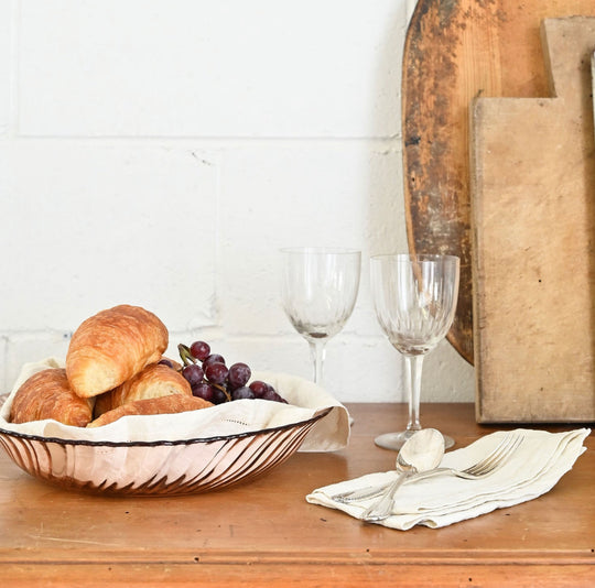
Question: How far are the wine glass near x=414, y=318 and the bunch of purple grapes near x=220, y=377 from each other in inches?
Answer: 6.7

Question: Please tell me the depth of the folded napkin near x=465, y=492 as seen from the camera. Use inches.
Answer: 37.4

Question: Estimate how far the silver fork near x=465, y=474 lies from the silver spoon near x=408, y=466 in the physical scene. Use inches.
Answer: 1.8

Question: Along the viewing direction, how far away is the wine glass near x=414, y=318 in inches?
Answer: 42.6

